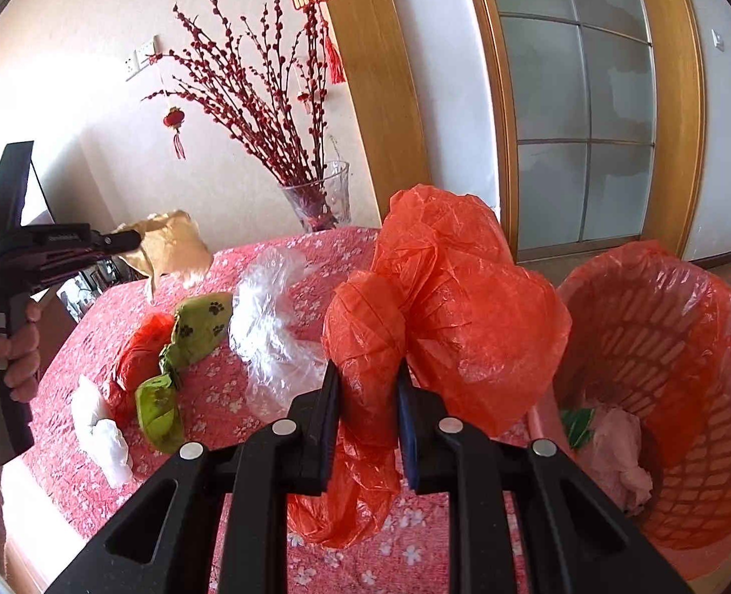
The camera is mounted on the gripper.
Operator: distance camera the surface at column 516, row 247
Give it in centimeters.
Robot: approximately 91.0 cm
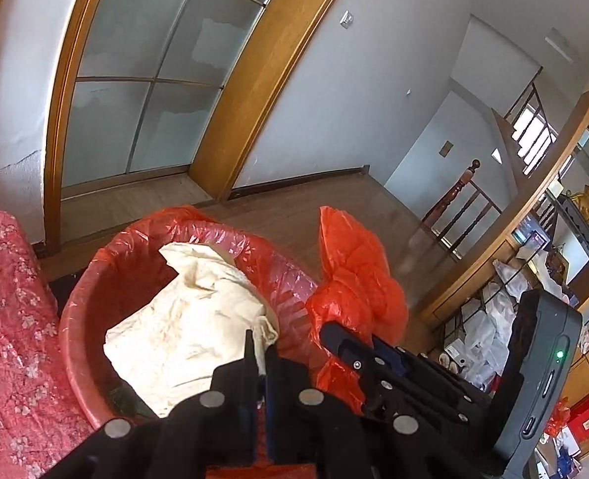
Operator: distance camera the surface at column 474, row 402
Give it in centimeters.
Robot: approximately 15.3 cm
